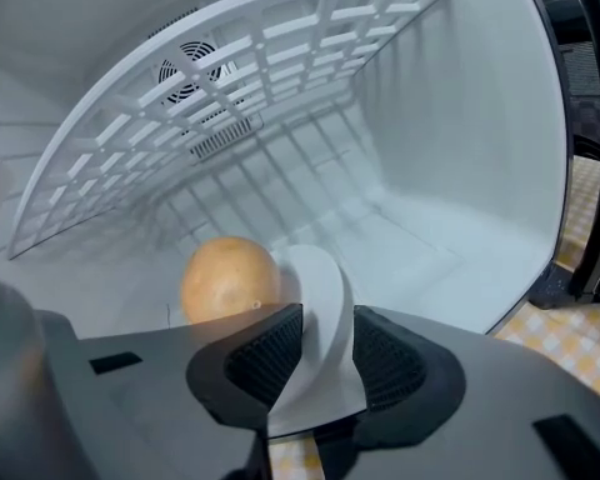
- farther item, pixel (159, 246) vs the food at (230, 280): pixel (159, 246)
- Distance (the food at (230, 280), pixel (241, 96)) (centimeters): 13.4
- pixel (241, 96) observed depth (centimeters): 12.0
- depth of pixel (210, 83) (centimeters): 8.2
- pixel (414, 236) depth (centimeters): 15.2
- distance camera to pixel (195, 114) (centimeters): 11.8
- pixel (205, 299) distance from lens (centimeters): 11.8
